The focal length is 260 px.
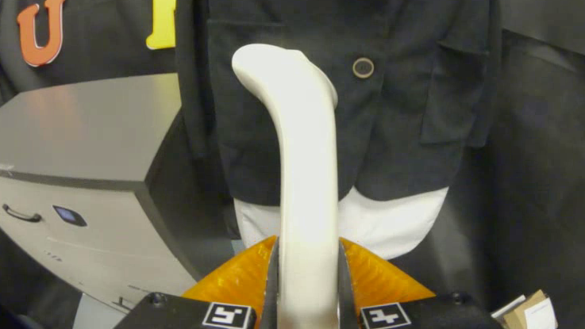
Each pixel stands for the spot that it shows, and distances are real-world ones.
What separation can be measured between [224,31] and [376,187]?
10.84 inches

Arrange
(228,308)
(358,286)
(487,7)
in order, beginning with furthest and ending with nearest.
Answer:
1. (487,7)
2. (358,286)
3. (228,308)

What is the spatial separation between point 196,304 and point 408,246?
0.43 meters

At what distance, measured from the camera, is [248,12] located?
200 mm

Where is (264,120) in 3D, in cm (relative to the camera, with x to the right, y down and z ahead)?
(-3.0, -5.3, 26.4)

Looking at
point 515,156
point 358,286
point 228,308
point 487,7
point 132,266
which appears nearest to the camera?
point 228,308

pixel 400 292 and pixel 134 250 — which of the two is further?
pixel 134 250

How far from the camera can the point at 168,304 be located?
0.07 meters

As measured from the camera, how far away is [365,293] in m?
0.09

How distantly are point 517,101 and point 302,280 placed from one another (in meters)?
0.64

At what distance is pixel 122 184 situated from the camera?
0.19 metres

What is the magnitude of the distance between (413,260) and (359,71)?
3.441ft

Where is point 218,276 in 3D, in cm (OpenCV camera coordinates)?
(-3.4, 5.9, 10.3)

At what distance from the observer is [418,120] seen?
0.898ft

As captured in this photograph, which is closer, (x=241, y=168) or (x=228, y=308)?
(x=228, y=308)

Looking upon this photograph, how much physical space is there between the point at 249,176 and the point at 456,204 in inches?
28.80

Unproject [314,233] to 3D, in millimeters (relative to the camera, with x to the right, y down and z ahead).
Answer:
(10, 39, 122)

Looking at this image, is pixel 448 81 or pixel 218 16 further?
pixel 448 81

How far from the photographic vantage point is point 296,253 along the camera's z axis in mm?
118

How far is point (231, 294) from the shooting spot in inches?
3.54

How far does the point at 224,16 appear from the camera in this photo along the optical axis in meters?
0.20

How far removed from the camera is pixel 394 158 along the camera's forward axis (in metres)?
0.30

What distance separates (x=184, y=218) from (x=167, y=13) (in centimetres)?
63.2
